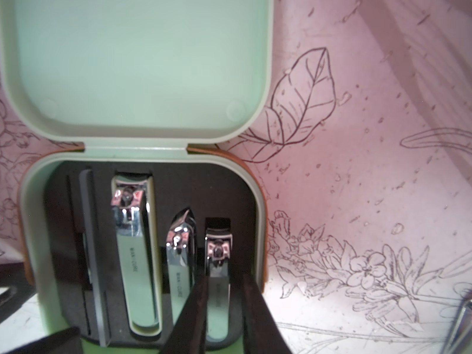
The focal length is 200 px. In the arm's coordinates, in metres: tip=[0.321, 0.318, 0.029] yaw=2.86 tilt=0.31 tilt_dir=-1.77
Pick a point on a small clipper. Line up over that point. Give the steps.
Small clipper: at (217, 245)
Where the gripper would land: (226, 286)
Gap right in the picture: about -0.004 m
Gap up in the picture: about 0.020 m
Picture right, in the arm's axes = (cos(yaw), sin(yaw)) = (cos(2.86), sin(2.86)) = (-0.961, 0.278)
Picture up, in the arm's axes = (-sin(yaw), cos(yaw)) = (-0.278, -0.961)
Move = gap right * picture right + gap up * picture up = -0.004 * (-0.961, 0.278) + 0.020 * (-0.278, -0.961) = (-0.002, -0.020) m
Target = tip + move = (0.321, 0.318) + (-0.002, -0.020) = (0.319, 0.298) m
Length of the move = sqrt((-0.002)^2 + (-0.020)^2) = 0.02010 m
Lined up before moving (within 0.02 m)? 0.02010 >= 0.02, so no
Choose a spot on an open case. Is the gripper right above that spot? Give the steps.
Open case: at (30, 220)
Where the gripper would land: (226, 286)
Gap right in the picture: about -0.087 m
Gap up in the picture: about 0.031 m
Picture right, in the arm's axes = (cos(yaw), sin(yaw)) = (cos(2.86), sin(2.86)) = (-0.961, 0.278)
Picture up, in the arm's axes = (-sin(yaw), cos(yaw)) = (-0.278, -0.961)
Move = gap right * picture right + gap up * picture up = -0.087 * (-0.961, 0.278) + 0.031 * (-0.278, -0.961) = (0.075, -0.054) m
Target = tip + move = (0.321, 0.318) + (0.075, -0.054) = (0.396, 0.264) m
Length of the move = sqrt(0.075^2 + (-0.054)^2) = 0.092 m
Lined up (within 0.02 m)? 0.092 >= 0.02, so no
